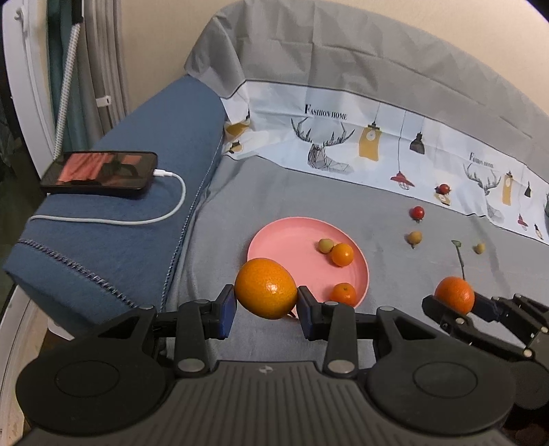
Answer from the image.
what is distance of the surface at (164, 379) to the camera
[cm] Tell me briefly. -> Estimated at 5.2 centimeters.
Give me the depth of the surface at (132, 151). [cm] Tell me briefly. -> Maybe 29.5 centimeters.
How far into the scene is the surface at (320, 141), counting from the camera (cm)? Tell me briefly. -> The camera is 67.6 centimeters from the surface at (320, 141).
